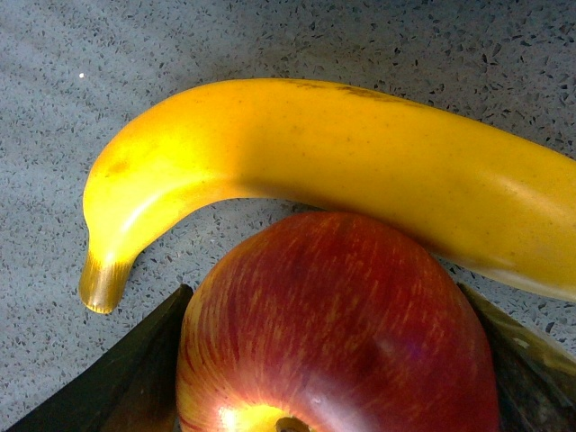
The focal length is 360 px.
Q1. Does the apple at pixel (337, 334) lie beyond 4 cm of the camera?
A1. yes

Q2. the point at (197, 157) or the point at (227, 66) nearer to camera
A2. the point at (197, 157)

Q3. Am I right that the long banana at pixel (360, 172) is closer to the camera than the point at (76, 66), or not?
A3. yes

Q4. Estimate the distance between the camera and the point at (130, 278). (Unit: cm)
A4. 17.0 cm

